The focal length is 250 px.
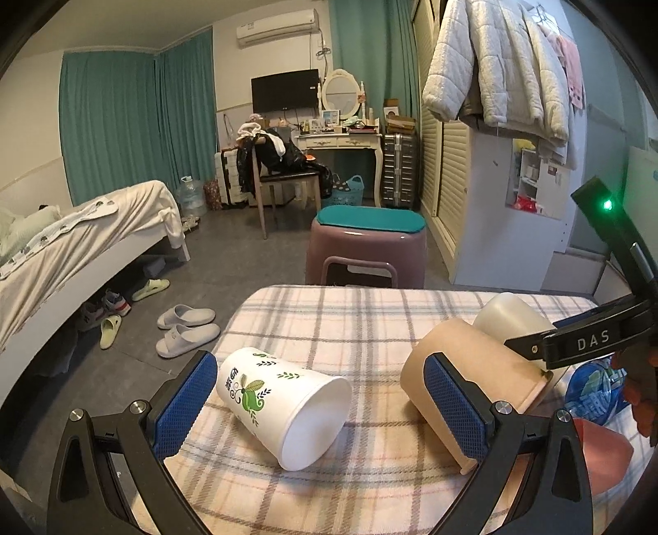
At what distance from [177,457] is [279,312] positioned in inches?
7.67

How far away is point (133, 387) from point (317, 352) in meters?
0.936

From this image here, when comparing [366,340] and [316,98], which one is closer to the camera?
[366,340]

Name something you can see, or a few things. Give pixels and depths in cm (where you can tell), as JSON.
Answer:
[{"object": "white cup", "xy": [510, 317], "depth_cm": 16.9}, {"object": "teal seat", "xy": [371, 219], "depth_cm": 67.9}, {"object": "brown paper cup", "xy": [490, 360], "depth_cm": 12.0}, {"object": "pink cup", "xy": [600, 449]}, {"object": "plaid-covered table", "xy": [349, 321], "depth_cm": 27.3}, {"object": "bed", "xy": [82, 243]}]

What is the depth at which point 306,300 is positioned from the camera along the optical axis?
12.14 inches

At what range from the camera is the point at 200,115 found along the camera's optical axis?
239.4cm

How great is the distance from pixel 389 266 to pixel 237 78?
9.462 ft

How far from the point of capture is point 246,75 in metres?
2.016

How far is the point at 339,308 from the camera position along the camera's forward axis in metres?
0.293

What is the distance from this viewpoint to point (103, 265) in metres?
0.898

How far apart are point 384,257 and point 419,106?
7.105ft

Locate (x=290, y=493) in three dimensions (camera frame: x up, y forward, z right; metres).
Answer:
(-0.144, 0.127, -0.020)

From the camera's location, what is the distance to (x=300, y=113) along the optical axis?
2171mm

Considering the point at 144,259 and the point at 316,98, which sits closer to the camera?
the point at 144,259

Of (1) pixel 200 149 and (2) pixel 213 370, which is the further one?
(1) pixel 200 149

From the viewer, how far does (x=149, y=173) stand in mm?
2555

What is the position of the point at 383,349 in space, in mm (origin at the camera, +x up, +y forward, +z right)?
(-66, 237, 63)

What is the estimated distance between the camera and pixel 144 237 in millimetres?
1151
